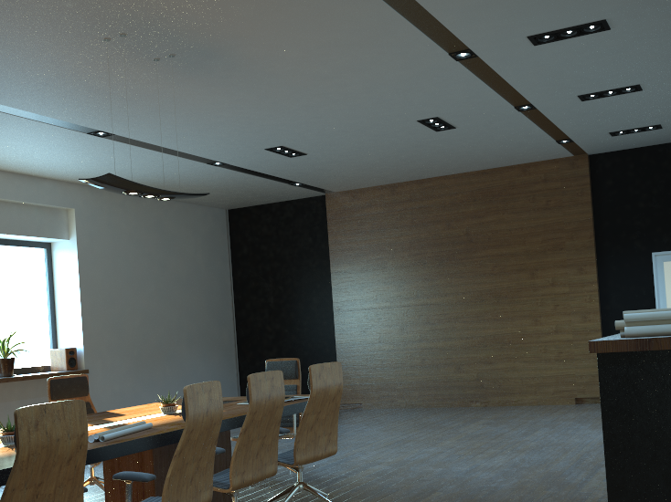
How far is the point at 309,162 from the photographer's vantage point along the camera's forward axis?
37.5 ft

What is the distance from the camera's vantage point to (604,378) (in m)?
3.57

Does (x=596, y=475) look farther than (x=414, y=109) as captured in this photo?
No

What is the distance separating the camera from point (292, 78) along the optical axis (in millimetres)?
7664

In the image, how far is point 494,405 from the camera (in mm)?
12387

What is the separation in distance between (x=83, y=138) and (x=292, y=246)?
18.3 feet

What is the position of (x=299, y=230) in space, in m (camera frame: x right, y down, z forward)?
(-0.63, -0.35, 14.34)

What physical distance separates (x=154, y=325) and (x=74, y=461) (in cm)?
929

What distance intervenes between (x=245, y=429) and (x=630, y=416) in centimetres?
250

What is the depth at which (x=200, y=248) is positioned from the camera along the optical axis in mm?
14262

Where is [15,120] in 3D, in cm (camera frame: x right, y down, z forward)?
(-323, -132, 847)

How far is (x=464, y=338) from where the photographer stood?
1271cm

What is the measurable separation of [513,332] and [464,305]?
0.89m

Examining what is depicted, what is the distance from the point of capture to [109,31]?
6282 millimetres

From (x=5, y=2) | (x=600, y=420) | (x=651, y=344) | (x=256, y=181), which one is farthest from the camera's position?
(x=256, y=181)

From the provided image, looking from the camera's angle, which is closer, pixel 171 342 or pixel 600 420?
pixel 600 420

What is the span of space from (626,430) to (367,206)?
10.3 meters

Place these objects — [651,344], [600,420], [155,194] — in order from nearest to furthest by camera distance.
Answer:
[651,344] → [155,194] → [600,420]

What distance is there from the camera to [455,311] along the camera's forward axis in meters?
12.8

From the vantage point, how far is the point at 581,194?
472 inches

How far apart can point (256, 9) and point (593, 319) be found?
7.75m

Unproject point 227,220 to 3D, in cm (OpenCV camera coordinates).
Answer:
(-198, -55, 1507)

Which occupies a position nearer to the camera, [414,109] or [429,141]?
[414,109]
